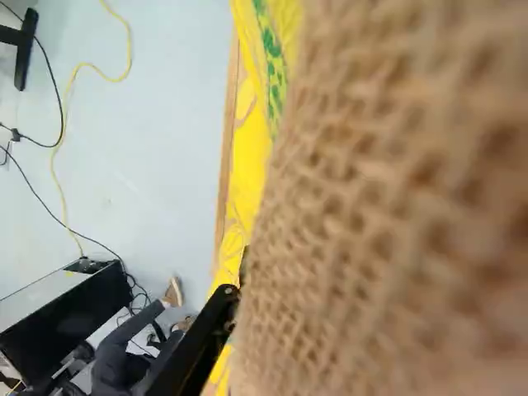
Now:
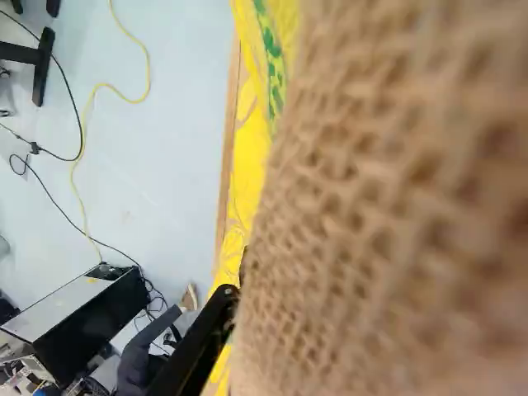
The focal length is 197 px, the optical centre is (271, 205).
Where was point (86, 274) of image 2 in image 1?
[64, 268]
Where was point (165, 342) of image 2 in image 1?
[149, 343]
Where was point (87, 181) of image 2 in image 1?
[67, 168]
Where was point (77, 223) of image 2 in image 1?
[58, 215]
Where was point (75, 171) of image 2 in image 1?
[55, 157]
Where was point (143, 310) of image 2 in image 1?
[126, 308]
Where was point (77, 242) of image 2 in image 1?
[57, 236]
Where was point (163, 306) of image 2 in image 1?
[147, 303]
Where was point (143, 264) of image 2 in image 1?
[125, 258]
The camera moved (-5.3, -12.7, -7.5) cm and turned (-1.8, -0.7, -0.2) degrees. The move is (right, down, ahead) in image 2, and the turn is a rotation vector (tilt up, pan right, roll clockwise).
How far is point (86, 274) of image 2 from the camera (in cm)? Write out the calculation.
Same point in image 1: (64, 268)
Lens distortion: too large to triangulate
Depth by eye ≈ 153.3 cm
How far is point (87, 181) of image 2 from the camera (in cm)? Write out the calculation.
Same point in image 1: (67, 168)
Lens distortion: too large to triangulate
Depth by eye ≈ 143.1 cm
